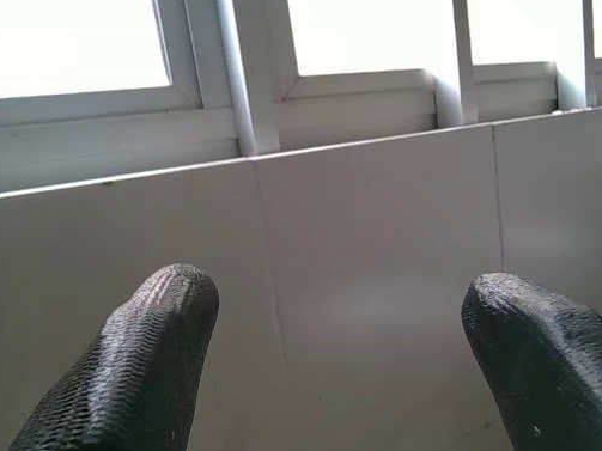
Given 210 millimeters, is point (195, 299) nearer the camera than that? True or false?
true
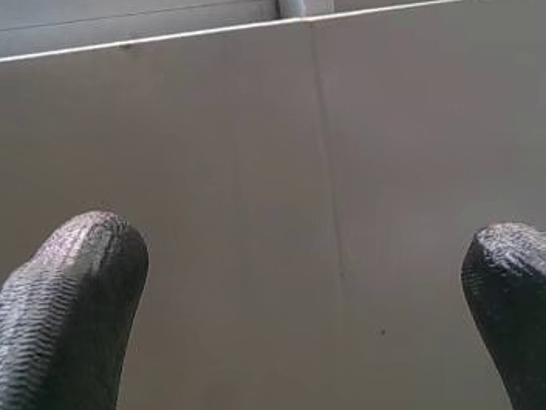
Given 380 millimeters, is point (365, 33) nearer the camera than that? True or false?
true
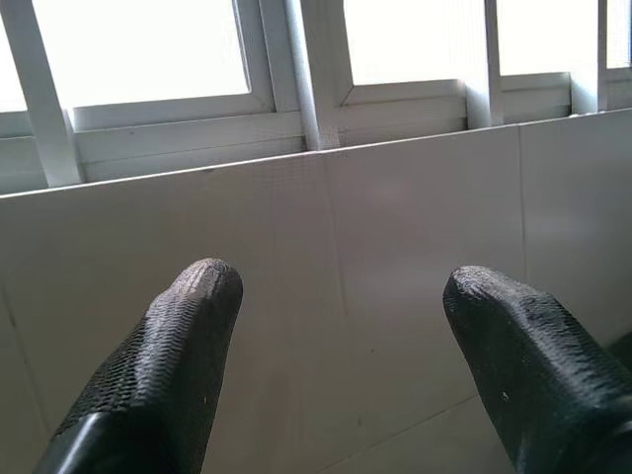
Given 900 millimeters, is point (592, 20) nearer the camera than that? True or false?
true
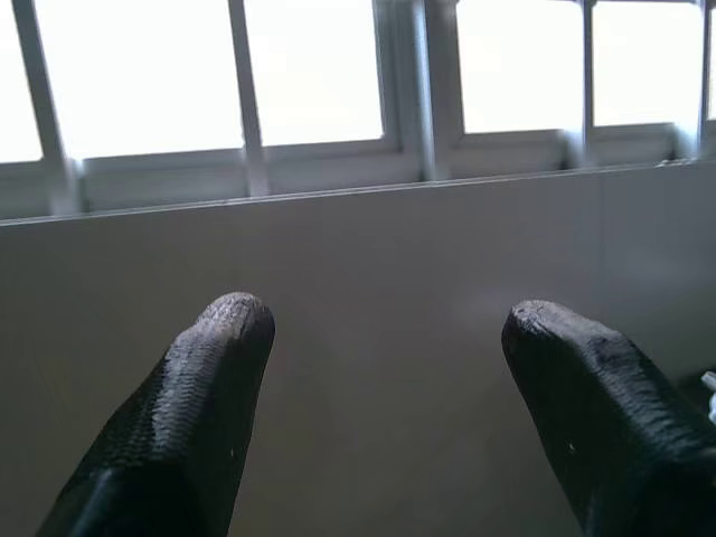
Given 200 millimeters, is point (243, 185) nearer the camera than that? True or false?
false
